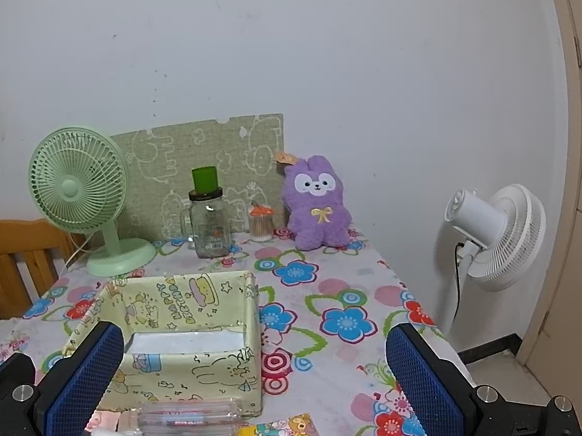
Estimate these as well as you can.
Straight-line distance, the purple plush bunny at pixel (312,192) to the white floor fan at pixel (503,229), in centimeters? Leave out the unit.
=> 49.5
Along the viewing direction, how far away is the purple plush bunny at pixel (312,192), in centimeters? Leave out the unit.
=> 66.1
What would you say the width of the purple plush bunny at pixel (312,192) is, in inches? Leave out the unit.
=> 4.7
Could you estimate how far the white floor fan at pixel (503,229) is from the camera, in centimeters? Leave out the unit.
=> 59.7
